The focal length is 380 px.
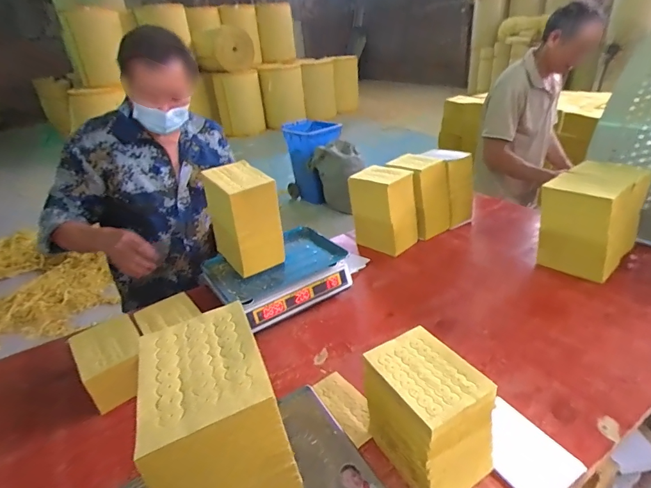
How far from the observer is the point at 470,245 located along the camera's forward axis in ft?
3.818

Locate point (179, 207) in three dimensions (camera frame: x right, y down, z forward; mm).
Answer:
(-405, -102, 1075)

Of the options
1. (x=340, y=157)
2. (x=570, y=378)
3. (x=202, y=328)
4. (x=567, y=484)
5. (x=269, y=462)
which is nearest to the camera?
(x=269, y=462)

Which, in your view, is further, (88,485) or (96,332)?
(96,332)

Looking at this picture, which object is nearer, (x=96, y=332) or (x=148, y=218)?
(x=96, y=332)

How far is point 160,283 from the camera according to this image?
3.678ft

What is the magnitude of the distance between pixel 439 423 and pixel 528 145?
1.336 m

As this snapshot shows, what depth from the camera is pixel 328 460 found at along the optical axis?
506mm

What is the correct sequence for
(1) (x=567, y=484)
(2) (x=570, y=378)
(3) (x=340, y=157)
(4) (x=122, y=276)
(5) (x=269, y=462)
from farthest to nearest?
(3) (x=340, y=157) > (4) (x=122, y=276) > (2) (x=570, y=378) > (1) (x=567, y=484) > (5) (x=269, y=462)

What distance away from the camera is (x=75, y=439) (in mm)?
670

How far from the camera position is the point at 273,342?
2.764 feet

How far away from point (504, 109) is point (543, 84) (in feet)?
0.561

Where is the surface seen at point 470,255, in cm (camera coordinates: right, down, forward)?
(41.7, 3.4, 109.0)

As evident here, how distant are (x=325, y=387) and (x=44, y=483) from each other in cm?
46.2

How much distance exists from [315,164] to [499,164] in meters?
1.577

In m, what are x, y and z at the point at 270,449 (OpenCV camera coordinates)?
(-0.050, 0.189, 0.356)

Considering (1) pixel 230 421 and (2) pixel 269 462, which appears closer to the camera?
(1) pixel 230 421

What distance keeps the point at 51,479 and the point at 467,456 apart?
2.071 ft

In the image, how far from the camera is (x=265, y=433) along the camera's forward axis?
34.8 cm

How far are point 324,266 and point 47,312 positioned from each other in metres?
1.941

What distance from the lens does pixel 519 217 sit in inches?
49.59

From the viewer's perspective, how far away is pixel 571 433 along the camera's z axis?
60.4 cm

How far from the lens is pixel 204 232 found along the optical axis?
1.121 meters
